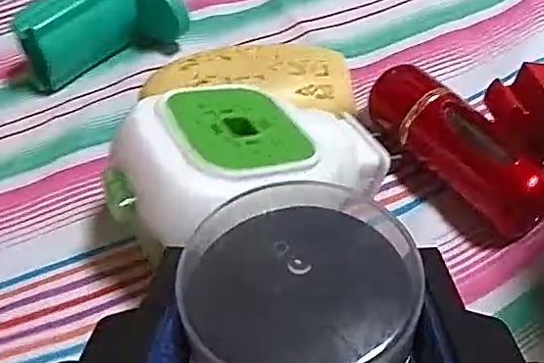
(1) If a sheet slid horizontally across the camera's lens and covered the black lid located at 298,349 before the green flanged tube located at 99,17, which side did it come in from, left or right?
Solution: right
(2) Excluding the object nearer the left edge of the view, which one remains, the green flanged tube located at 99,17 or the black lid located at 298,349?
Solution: the black lid
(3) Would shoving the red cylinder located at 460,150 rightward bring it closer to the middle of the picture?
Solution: no
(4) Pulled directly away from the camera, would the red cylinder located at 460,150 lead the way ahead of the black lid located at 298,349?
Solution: yes
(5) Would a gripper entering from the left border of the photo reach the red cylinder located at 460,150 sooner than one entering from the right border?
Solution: no
